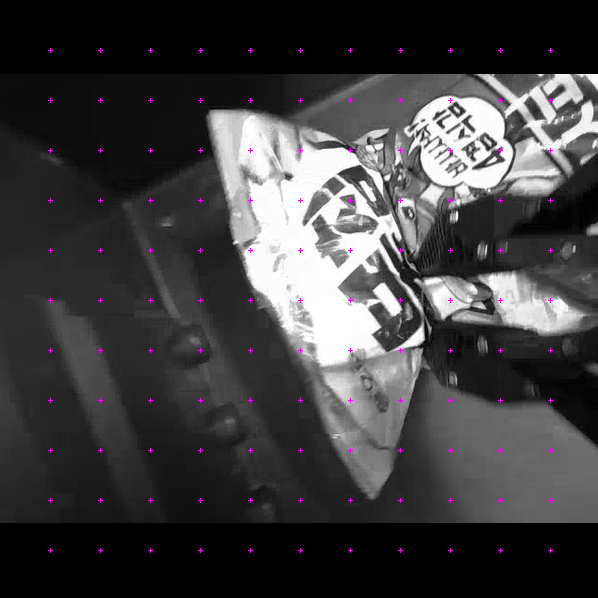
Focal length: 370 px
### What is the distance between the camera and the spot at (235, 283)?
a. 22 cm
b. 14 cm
a

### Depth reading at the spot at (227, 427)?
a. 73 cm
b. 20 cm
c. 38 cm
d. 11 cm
b

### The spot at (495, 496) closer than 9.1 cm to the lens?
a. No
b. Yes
a

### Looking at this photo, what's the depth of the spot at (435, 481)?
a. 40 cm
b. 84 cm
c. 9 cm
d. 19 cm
d

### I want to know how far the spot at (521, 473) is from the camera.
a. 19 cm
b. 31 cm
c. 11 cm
a

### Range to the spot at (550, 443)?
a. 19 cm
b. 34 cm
a

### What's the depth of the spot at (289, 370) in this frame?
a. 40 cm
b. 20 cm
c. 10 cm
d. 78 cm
b

